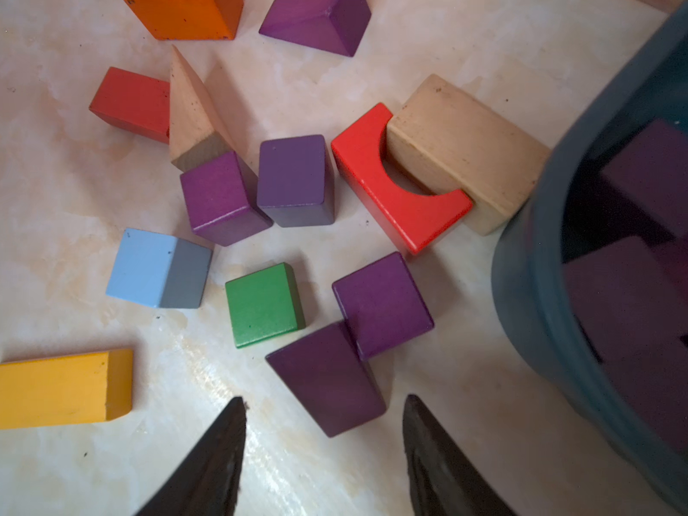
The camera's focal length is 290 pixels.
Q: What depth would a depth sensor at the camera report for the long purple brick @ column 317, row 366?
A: 11 centimeters
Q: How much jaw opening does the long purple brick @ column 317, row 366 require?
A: 3 centimeters
